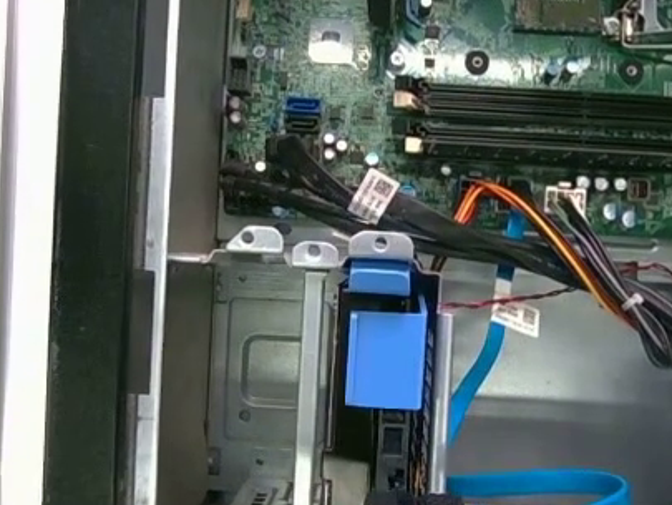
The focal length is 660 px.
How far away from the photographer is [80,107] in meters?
0.168

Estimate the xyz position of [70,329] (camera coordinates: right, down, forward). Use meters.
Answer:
(-0.066, 0.019, 0.167)

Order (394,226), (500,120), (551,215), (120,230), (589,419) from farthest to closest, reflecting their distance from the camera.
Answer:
(589,419) > (500,120) > (551,215) > (394,226) > (120,230)

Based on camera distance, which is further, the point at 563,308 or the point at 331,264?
the point at 563,308

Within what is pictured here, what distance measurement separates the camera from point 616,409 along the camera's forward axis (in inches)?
13.05

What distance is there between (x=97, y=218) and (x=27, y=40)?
23.4 centimetres

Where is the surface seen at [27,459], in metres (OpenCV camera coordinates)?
(-0.161, 0.108, 0.347)

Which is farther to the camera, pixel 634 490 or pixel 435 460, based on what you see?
pixel 634 490

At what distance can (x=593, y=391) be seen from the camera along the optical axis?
0.333 meters

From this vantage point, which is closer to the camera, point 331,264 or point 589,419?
point 331,264

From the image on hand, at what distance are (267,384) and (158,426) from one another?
16.2 cm

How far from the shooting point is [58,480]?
167 millimetres

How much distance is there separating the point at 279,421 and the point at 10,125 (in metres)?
0.208

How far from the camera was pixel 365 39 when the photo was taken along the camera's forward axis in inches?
12.74

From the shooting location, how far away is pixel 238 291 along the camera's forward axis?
0.337 m

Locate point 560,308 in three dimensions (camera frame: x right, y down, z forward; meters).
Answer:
(0.116, 0.029, 0.335)

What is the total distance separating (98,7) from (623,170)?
0.804 feet

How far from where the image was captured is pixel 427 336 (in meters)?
0.186

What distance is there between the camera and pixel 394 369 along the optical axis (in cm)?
17.9

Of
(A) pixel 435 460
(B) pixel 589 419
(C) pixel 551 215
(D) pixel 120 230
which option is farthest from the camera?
(B) pixel 589 419

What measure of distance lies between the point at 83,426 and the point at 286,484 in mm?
180

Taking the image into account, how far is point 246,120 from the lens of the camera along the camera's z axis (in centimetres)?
32.3

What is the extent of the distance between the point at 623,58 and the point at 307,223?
174 millimetres
